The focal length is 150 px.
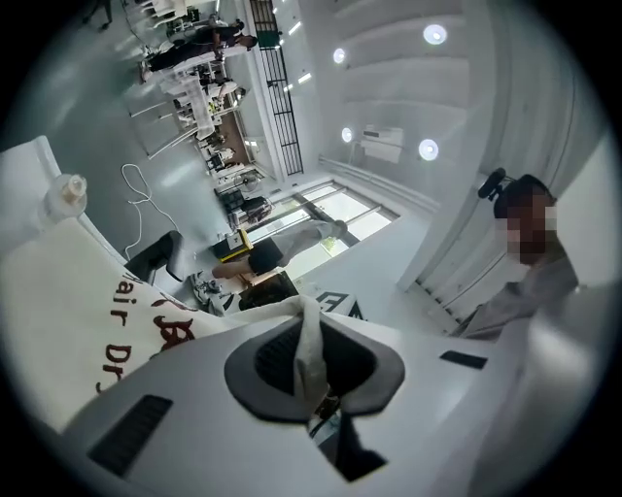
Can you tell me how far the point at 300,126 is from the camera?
475.7cm

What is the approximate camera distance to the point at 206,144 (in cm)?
414.3

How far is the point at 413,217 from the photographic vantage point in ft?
10.82

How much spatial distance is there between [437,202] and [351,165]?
3.36 m

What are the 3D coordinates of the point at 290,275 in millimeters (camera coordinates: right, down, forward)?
(-378, 716, 3091)

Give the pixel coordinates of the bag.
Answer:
(59,312)

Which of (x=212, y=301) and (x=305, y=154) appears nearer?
(x=212, y=301)

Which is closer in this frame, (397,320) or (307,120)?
(397,320)

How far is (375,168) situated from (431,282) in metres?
4.44

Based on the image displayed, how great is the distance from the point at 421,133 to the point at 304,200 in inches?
161.19

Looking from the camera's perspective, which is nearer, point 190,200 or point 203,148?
point 190,200

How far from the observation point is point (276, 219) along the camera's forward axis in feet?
14.42

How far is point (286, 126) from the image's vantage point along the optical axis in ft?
14.85

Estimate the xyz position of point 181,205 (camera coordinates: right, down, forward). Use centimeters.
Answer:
(-156.2, -45.5, 145.2)

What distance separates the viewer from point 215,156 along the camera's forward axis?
4.99 meters

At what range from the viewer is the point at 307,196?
527.7 centimetres

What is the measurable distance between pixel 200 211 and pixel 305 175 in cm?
467.2

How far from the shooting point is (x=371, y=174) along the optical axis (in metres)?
4.24
